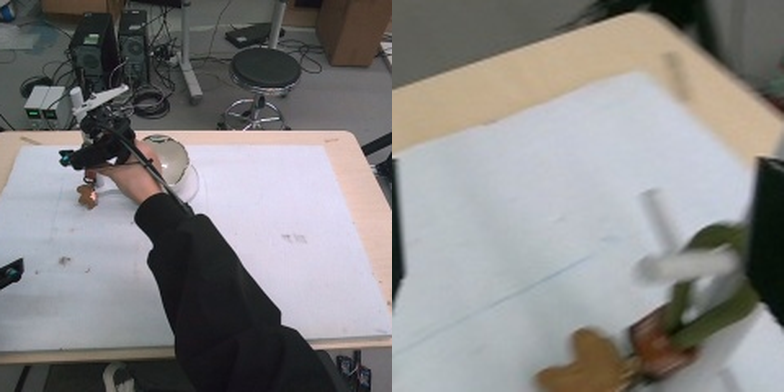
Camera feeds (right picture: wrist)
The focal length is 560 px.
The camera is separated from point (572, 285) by 319 millimetres.
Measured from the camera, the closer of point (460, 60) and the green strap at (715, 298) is the green strap at (715, 298).
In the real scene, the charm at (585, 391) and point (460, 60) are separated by 1310 millimetres, point to point.
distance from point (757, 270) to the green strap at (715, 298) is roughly 94 millimetres
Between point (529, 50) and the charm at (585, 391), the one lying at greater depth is point (529, 50).
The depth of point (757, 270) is 107 millimetres.
